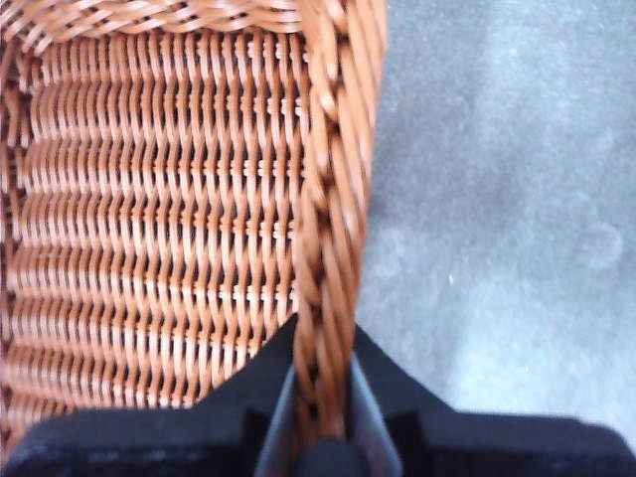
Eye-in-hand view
<question>What's the depth of pixel <317, 183> in this frame?</question>
<answer>about 95 millimeters</answer>
<question>I need to know which is nearer the camera, pixel <584, 178> or pixel <109, 277>.</question>
<answer>pixel <584, 178></answer>
<question>Tell me how far into the scene pixel <559, 394> sits, measured from the camera.</question>
<answer>about 149 millimeters</answer>
<question>In this picture, how far from the camera is pixel <59, 26>?</question>
<answer>about 166 millimeters</answer>
<question>Distance, pixel <109, 277> to pixel <542, 343>?</question>
<answer>about 154 millimeters</answer>
<question>Pixel <584, 178> and pixel <317, 183>: distance?</question>
<answer>about 97 millimeters</answer>
<question>depth of pixel <587, 244></question>
<answer>about 144 millimeters</answer>
